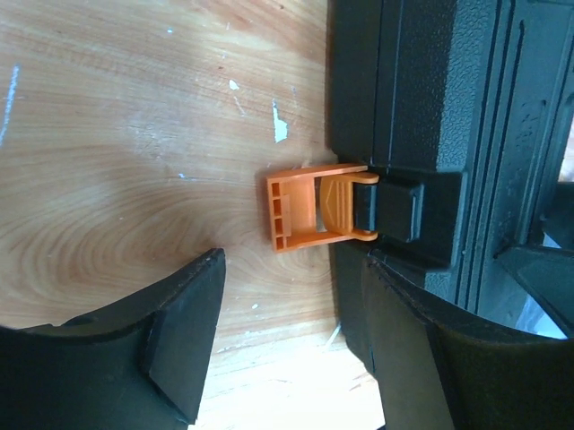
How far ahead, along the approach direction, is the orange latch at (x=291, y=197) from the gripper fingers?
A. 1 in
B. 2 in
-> A. 1 in
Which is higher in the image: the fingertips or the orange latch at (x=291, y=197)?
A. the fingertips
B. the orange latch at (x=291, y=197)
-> B. the orange latch at (x=291, y=197)
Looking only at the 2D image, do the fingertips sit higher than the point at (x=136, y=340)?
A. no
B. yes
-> B. yes
